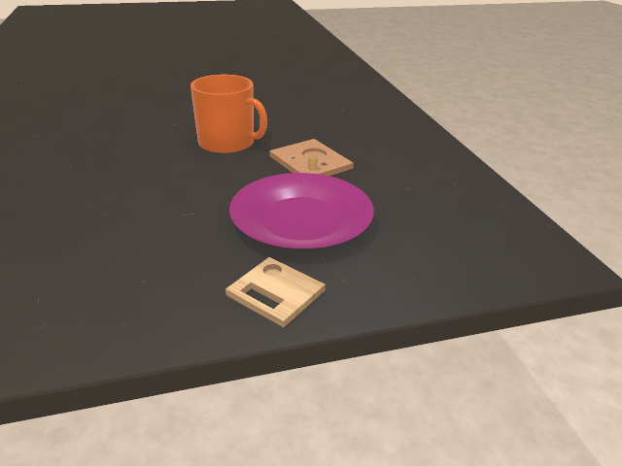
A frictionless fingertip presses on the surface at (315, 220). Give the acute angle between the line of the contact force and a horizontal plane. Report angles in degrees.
90
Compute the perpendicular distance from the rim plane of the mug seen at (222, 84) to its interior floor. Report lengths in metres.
0.084
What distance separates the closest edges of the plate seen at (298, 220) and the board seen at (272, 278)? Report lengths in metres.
0.013
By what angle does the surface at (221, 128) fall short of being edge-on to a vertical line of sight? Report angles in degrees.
2
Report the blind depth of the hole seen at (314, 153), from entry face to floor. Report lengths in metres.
0.005
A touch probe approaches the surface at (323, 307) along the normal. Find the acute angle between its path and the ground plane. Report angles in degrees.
90
